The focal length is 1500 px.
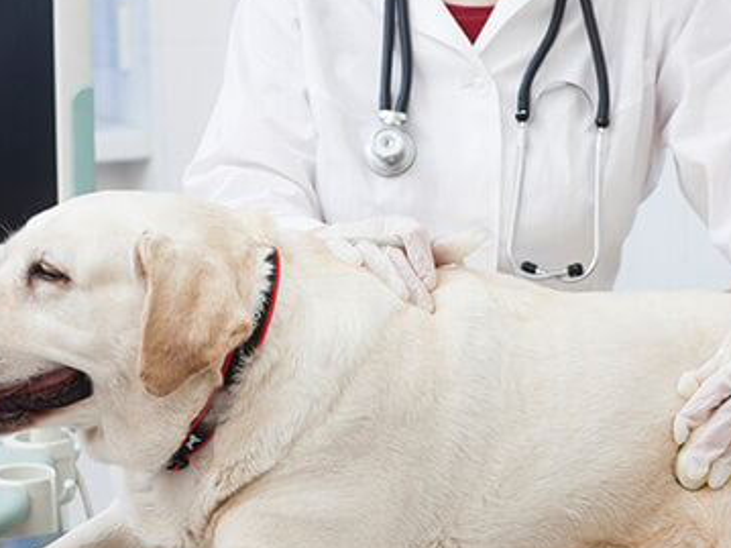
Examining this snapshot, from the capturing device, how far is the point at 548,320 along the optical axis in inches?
49.7

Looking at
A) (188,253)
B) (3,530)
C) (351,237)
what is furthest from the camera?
(3,530)

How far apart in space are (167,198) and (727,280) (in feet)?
3.94

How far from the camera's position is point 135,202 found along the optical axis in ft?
3.79

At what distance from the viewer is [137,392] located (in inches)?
44.6

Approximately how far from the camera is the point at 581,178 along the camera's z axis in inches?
69.0

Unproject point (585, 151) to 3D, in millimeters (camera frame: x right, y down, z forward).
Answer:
(257, -143, 1754)

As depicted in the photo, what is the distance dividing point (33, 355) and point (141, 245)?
0.12m

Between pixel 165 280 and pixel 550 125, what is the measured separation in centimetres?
77

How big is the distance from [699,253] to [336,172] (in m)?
0.71

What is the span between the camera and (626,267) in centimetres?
241

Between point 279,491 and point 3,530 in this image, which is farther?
point 3,530

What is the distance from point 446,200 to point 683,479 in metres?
0.60

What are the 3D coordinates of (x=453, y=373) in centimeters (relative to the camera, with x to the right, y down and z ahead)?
(7, 8, 119)

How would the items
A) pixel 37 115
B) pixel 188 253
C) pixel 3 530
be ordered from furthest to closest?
pixel 37 115 > pixel 3 530 > pixel 188 253

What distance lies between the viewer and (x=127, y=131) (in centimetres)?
367

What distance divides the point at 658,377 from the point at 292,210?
580 mm

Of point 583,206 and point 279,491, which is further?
point 583,206

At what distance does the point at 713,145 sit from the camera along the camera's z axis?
1693 mm

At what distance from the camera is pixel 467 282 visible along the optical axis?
128 centimetres

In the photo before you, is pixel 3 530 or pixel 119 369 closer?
pixel 119 369

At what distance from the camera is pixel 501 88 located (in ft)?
5.77

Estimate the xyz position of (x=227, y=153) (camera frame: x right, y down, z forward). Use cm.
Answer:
(-16, -14, 177)
